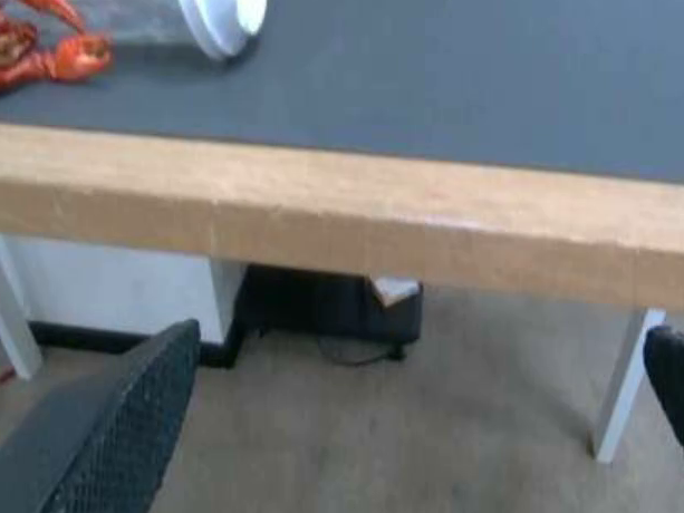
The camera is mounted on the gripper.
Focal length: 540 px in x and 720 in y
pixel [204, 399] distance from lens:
1.126 metres
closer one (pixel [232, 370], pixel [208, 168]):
Pixel [208, 168]
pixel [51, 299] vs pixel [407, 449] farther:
Pixel [51, 299]
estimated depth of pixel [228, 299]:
1.180 metres
